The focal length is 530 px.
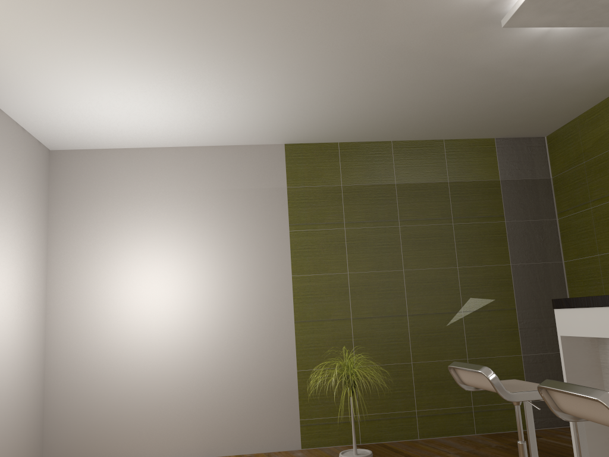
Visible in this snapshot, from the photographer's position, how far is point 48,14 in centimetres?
276

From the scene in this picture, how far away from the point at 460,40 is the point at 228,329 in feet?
9.79

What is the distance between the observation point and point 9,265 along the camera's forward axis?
3.91 meters

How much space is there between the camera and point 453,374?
2645mm

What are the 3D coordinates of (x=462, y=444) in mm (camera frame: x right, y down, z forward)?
(1313, 1798, 4385)

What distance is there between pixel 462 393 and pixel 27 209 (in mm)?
4039

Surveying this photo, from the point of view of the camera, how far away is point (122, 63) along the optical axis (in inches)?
130

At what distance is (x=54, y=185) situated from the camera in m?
4.75

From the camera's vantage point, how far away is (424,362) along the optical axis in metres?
4.77

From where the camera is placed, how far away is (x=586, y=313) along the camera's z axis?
2591mm

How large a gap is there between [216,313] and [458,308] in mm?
2217

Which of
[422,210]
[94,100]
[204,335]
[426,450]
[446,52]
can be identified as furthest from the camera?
[422,210]

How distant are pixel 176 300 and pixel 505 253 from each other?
310cm

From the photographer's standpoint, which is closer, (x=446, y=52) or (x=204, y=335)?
(x=446, y=52)

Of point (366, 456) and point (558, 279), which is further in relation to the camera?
point (558, 279)

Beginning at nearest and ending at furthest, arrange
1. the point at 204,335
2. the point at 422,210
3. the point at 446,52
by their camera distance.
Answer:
1. the point at 446,52
2. the point at 204,335
3. the point at 422,210

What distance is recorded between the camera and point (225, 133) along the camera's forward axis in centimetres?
464

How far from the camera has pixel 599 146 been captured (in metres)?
4.47

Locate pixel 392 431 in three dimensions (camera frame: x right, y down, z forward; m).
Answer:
(0.78, 1.79, 4.64)

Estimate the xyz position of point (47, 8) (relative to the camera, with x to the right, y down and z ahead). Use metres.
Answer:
(-1.32, -1.13, 2.70)

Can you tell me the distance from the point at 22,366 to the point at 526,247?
4490 mm

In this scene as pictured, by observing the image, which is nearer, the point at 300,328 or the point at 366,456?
the point at 366,456

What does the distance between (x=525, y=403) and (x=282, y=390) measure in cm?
240
